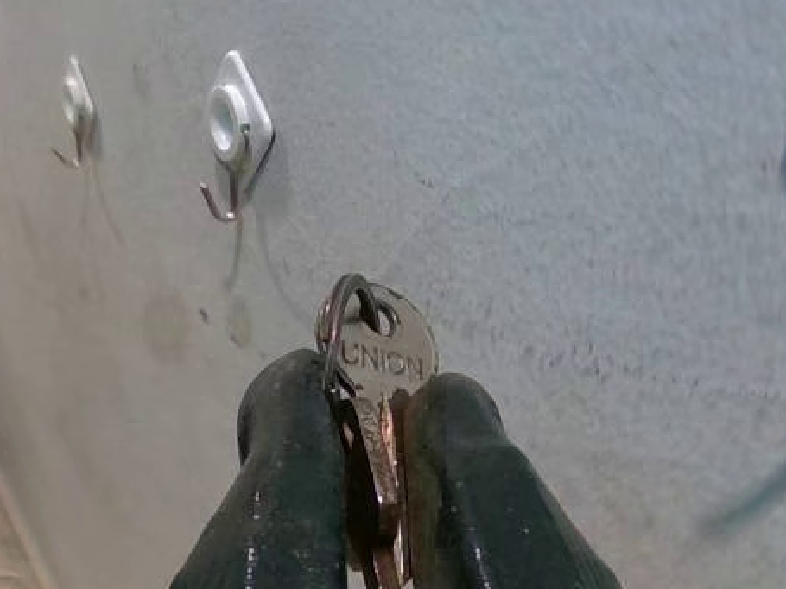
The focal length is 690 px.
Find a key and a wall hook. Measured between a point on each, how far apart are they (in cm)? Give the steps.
Key: pixel (382, 353), depth ≈ 10.6 cm
Wall hook: pixel (237, 118), depth ≈ 28.5 cm
Offset in the image plane ≈ 11.6 cm
Depth offset = 28.5 − 10.6 = 17.9 cm
Total distance = √(offset in the image plane² + depth offset²) = √(11.6² + 17.9²) = 21.3 cm
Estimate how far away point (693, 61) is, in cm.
14.2
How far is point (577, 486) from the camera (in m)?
0.196
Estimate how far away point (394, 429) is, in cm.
9.4
